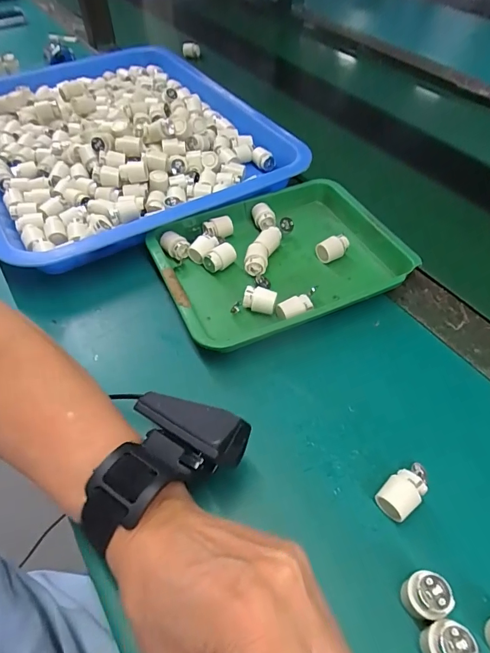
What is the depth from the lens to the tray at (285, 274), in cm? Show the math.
Edges: (171, 298), (379, 220)
True span across the view: about 20.9 cm
Span in the image = sqrt((379 - 171)^2 + (298 - 220)^2) = 222 px
Focal length: about 410 px
Distance from the camera = focal length * true span / span in the image = 410 * 20.9 / 222 = 38.6 cm
